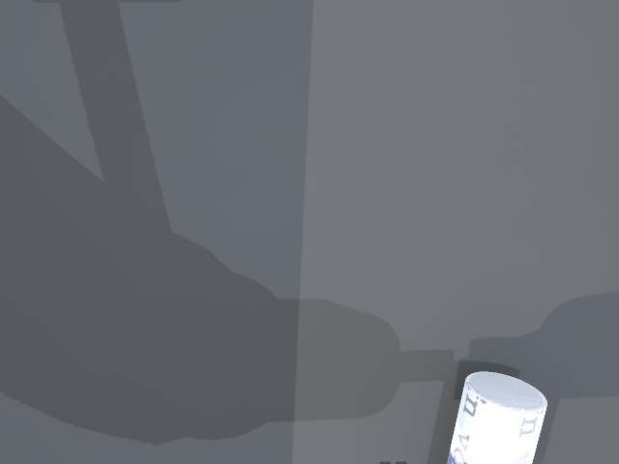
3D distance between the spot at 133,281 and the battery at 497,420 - 0.12 metres
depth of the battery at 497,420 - 0.17 metres
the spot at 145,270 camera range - 0.18 metres
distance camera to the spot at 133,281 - 0.18 metres
